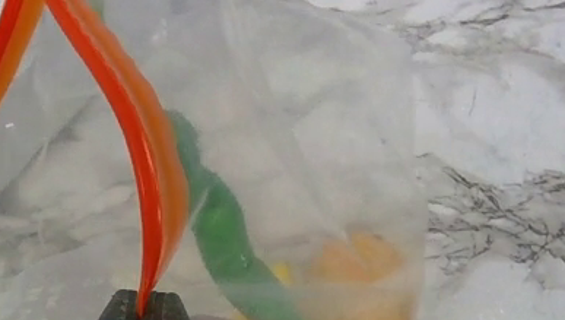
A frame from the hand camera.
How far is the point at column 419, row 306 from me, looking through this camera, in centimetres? roughly 39.7cm
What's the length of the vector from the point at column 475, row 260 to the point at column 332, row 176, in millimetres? roughly 101mm
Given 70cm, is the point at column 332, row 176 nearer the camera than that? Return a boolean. true
